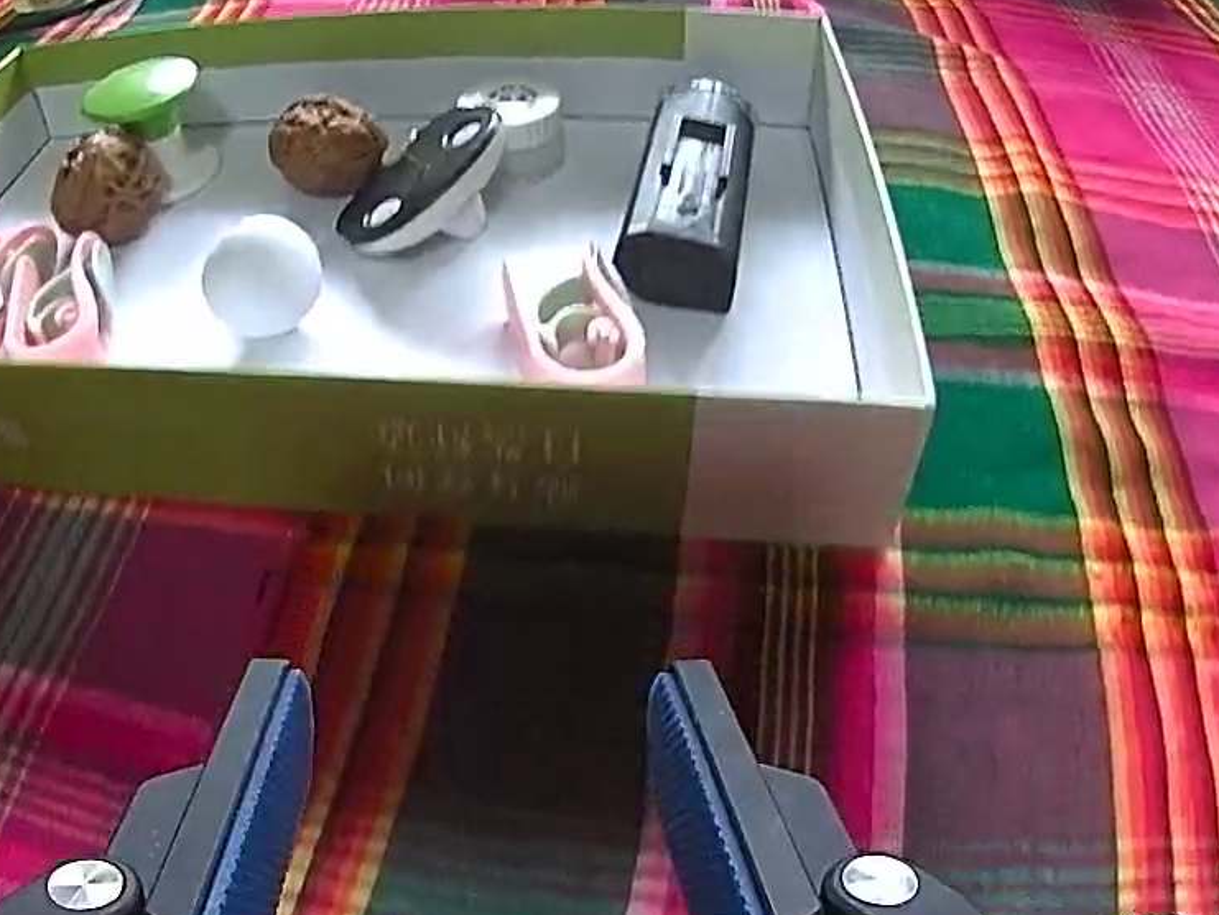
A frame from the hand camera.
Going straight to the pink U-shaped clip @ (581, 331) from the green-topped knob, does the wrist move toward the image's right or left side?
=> right
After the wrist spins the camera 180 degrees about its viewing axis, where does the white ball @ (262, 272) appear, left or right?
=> right
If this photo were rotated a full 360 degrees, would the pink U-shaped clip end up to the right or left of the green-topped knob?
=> right
